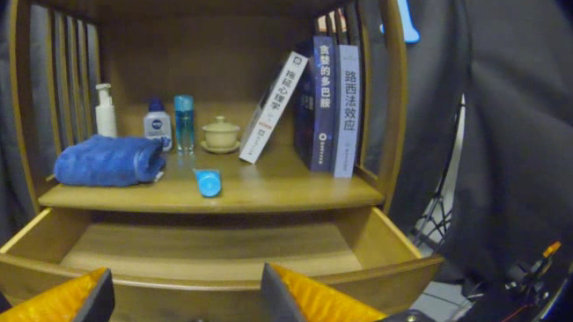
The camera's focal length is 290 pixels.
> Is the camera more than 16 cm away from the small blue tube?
Yes.
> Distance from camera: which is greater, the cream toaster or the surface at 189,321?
No cream toaster in this image.
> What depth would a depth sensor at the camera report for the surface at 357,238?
46.6 cm.
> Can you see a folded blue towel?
Yes.
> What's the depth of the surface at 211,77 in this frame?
63.9 cm.
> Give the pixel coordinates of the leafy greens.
Not in view.
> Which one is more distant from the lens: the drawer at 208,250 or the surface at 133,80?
The surface at 133,80.
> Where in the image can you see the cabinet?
206,91
